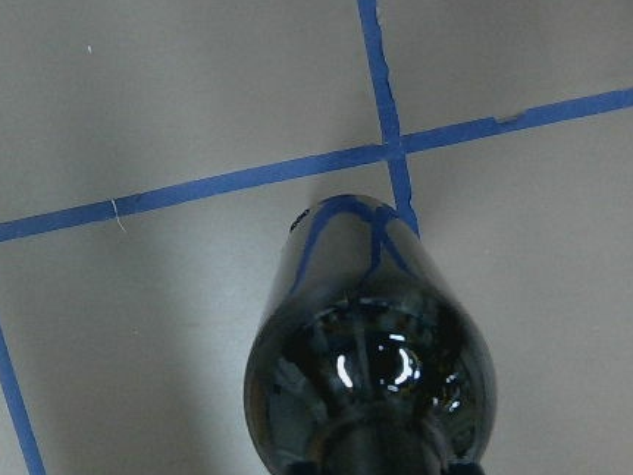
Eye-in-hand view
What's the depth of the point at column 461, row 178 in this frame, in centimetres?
The point at column 461, row 178 sits about 36 cm away.
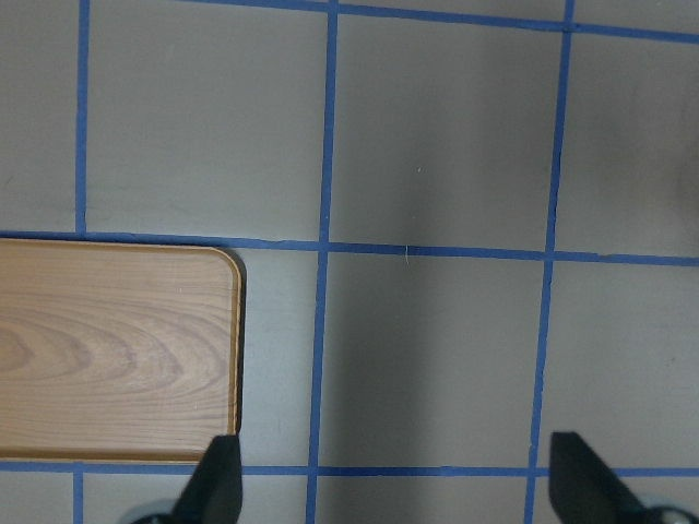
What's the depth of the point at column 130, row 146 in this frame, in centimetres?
The point at column 130, row 146 sits about 51 cm away.
